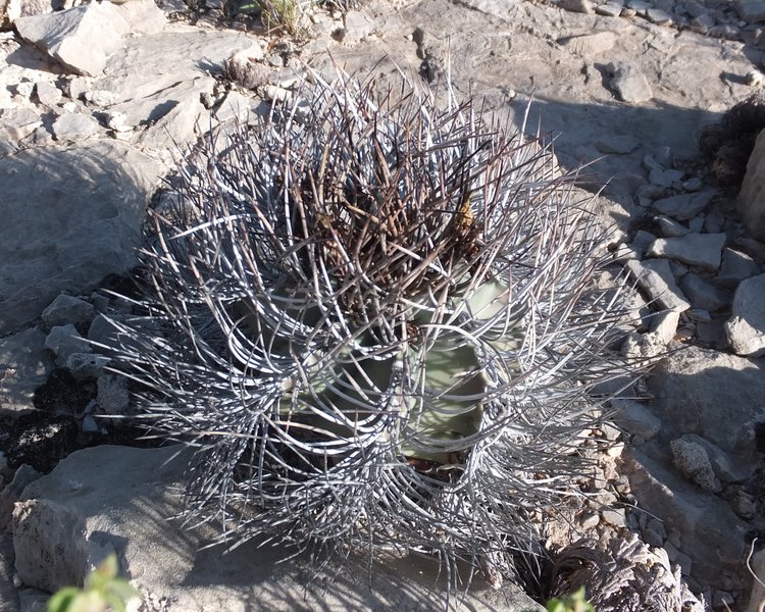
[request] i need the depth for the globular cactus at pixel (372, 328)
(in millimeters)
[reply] 521
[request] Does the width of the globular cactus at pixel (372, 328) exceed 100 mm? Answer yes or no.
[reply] yes
